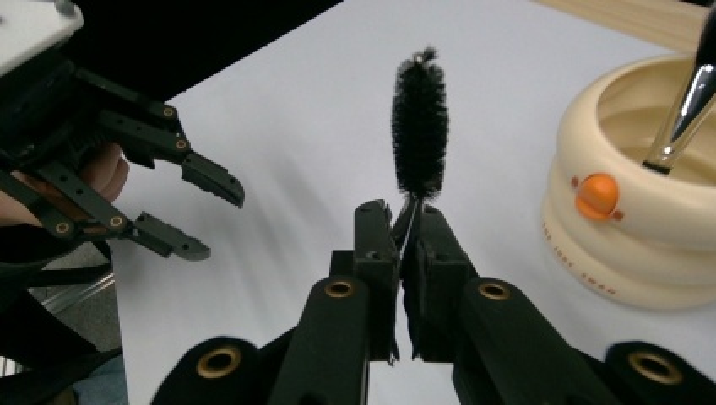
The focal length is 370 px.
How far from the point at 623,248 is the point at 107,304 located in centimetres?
142.7

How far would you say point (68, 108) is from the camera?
20.2cm

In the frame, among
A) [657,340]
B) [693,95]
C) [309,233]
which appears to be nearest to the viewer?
[693,95]

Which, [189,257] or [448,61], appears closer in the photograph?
[189,257]

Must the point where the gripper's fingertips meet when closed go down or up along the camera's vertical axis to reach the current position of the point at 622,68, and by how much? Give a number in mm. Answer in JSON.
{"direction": "up", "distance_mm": 72}

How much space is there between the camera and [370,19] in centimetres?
46.5

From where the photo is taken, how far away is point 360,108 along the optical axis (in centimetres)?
37.0

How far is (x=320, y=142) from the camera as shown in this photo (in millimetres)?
358

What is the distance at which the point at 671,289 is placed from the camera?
0.176 meters

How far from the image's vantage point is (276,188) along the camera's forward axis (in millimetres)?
339

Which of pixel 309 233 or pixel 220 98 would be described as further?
pixel 220 98

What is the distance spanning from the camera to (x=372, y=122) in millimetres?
354

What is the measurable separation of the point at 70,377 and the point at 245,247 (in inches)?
11.36

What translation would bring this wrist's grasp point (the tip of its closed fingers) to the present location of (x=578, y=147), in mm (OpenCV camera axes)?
(90, -31, 51)

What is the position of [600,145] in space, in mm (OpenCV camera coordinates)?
(104, -24, 156)

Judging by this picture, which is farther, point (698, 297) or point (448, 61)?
point (448, 61)

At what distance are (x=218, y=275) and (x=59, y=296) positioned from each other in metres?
1.386

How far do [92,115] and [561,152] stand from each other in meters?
0.254

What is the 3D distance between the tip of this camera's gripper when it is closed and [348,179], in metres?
0.209

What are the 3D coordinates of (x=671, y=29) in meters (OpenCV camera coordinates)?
(0.296, -0.163, 0.344)

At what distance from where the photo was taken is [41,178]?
189mm

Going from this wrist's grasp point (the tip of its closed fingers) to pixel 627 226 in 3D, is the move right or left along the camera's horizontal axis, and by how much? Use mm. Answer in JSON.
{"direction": "right", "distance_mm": 104}

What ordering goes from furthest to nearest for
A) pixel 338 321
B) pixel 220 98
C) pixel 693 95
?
pixel 220 98 > pixel 693 95 > pixel 338 321

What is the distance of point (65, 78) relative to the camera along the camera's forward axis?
0.200 meters

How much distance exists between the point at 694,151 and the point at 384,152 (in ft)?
0.676

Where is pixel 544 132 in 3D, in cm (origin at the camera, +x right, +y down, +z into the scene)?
(14.8, -5.5, 28.9)

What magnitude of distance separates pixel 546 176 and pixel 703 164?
0.084 meters
